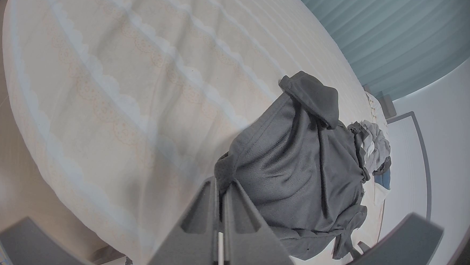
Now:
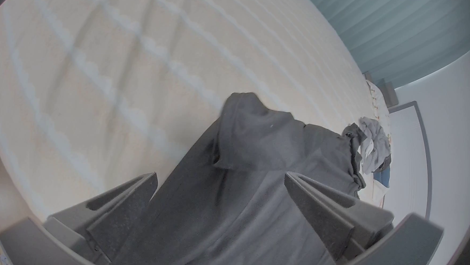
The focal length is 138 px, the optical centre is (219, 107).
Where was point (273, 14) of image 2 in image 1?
[287, 21]
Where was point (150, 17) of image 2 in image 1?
[197, 4]
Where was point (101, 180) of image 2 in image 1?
[150, 126]
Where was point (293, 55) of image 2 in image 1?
[304, 56]
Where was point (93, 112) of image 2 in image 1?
[150, 63]
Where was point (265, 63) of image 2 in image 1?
[285, 56]
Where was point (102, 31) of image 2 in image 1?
[157, 5]
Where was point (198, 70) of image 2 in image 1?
[238, 50]
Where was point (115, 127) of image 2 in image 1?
[172, 78]
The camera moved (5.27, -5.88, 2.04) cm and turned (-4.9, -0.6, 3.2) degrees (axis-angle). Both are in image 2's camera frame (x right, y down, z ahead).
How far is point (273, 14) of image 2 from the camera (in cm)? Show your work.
In image 1: (287, 21)
Lens distortion: too large to triangulate
Depth ≈ 32.2 cm
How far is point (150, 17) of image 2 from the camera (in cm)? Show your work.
In image 1: (197, 4)
Lens distortion: too large to triangulate
Depth ≈ 16.3 cm
